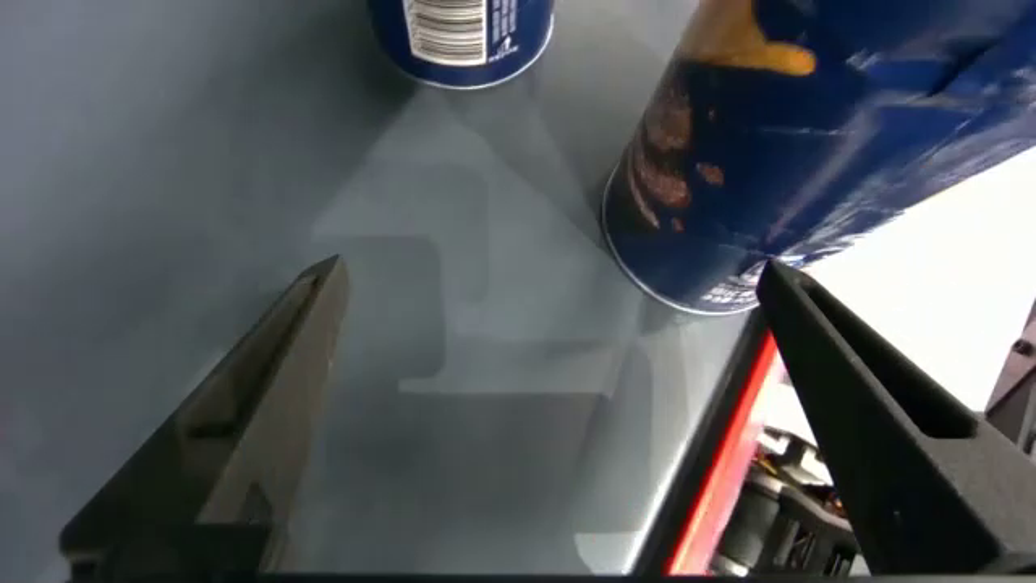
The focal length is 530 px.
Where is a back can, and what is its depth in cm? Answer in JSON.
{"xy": [462, 33], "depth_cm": 15.3}
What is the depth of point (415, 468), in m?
0.150
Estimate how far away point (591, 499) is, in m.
0.149
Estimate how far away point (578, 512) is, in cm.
14.8
